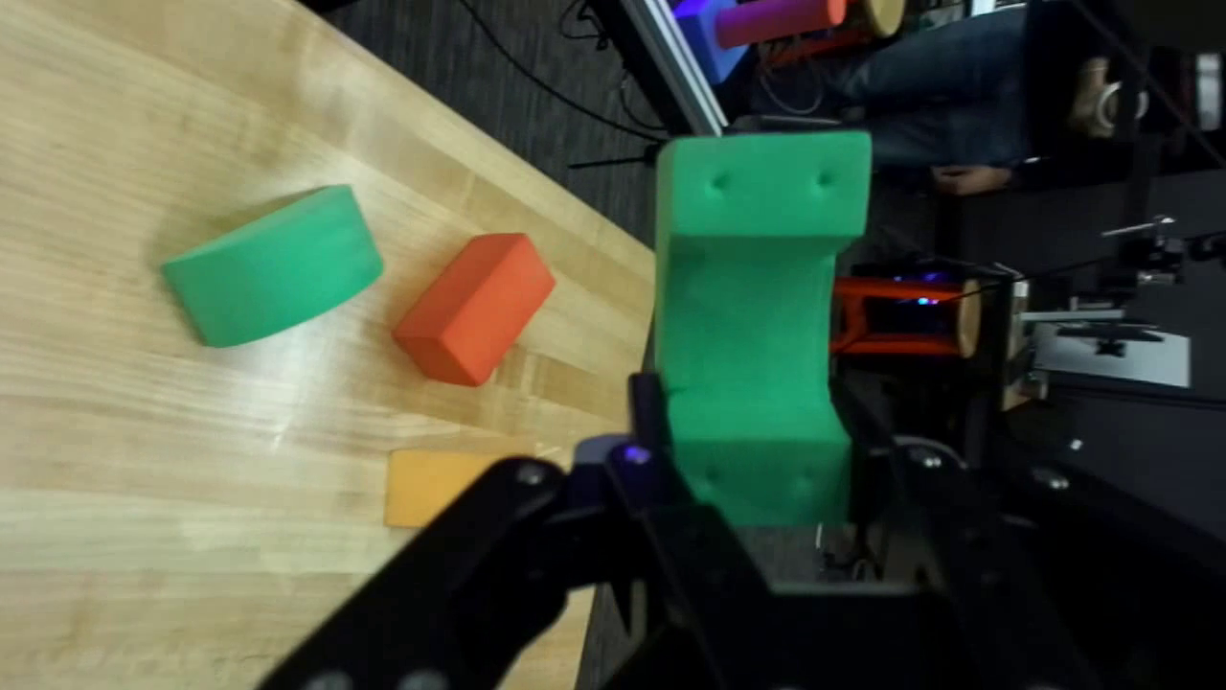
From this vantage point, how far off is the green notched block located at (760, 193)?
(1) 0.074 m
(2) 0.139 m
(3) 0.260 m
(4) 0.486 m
2
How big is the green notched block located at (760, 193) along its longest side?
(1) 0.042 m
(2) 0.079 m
2
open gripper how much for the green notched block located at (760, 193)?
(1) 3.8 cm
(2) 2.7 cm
1
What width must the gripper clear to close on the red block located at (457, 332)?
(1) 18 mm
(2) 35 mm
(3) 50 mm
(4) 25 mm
3
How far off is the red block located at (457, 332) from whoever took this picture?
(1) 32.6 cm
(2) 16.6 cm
1
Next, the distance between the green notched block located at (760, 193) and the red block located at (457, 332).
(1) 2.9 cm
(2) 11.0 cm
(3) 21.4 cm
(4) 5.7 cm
3
